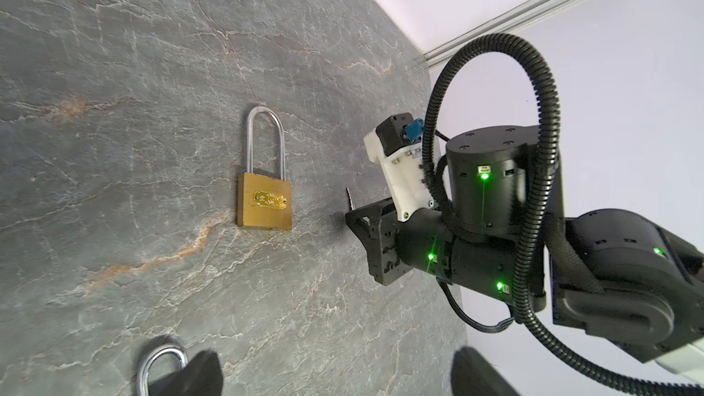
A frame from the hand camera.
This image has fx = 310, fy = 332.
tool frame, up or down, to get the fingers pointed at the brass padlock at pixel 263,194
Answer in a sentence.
You'd move down.
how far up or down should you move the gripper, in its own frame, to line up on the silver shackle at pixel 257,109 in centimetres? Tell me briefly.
About 2.2 cm up.
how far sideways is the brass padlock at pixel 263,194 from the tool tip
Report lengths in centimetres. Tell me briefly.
5.8 cm to the left, approximately.
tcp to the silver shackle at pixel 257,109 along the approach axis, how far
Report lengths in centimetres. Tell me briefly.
Around 25.1 cm to go.
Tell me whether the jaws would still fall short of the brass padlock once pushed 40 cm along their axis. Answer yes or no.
No
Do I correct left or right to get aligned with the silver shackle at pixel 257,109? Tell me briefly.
Left, I think.
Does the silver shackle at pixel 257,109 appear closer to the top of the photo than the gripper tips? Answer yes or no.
Yes.
